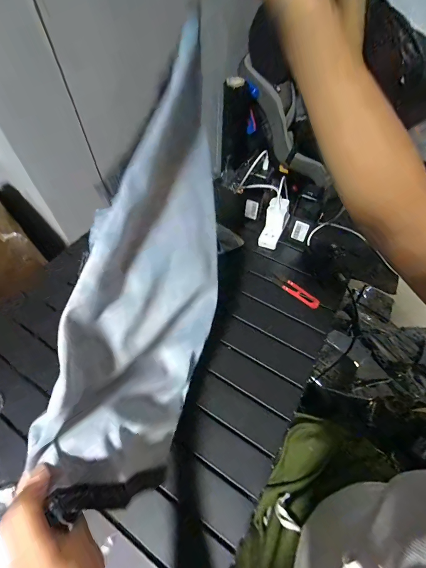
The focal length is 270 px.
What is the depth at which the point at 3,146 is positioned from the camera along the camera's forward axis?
0.610 meters

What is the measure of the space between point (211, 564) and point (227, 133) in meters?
1.329

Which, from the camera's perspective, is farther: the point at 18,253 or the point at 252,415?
the point at 18,253

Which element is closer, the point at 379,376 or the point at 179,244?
the point at 179,244

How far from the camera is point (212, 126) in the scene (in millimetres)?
1172

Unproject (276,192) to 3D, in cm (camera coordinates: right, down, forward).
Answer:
(14.2, -20.3, 60.1)

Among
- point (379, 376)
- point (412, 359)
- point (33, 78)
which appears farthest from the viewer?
point (412, 359)

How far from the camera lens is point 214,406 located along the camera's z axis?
0.440m

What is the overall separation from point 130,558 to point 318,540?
0.237 meters

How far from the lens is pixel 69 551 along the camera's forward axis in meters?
0.180

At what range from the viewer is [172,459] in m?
0.391

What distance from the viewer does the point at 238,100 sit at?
3.513ft

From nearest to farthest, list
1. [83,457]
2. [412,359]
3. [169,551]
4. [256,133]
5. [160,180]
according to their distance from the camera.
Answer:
[83,457]
[160,180]
[169,551]
[412,359]
[256,133]

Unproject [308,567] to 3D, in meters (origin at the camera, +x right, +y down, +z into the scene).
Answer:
(0.114, 0.340, 0.324)

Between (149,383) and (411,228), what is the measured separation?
307 mm

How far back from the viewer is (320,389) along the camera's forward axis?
752mm

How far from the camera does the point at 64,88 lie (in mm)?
623

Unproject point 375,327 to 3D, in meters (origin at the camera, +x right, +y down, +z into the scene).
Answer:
(0.547, 0.148, 0.912)

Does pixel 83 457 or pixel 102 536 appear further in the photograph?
pixel 102 536

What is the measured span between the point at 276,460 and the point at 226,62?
47.92 inches

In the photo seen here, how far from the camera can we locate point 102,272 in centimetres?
21.4

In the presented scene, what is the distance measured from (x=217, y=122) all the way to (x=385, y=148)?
3.656ft

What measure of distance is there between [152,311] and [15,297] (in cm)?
52.1
